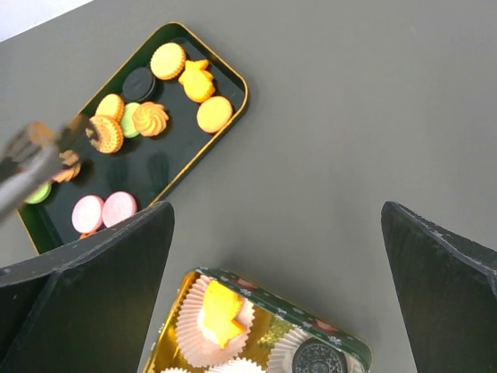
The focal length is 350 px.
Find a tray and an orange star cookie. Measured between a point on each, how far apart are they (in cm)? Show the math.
Tray: pixel (147, 167), depth ~ 41.6 cm
Orange star cookie: pixel (194, 78), depth ~ 41.1 cm
Difference across the image ~ 11.9 cm
Depth difference = 41.6 - 41.1 = 0.5 cm
Distance = sqrt(difference across the image**2 + depth difference**2) = sqrt(11.9**2 + 0.5**2) = 11.9 cm
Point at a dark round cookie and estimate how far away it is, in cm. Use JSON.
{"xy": [137, 85], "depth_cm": 44.3}
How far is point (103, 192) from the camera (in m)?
0.427
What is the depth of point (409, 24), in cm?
36.5
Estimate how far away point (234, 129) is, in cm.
39.5
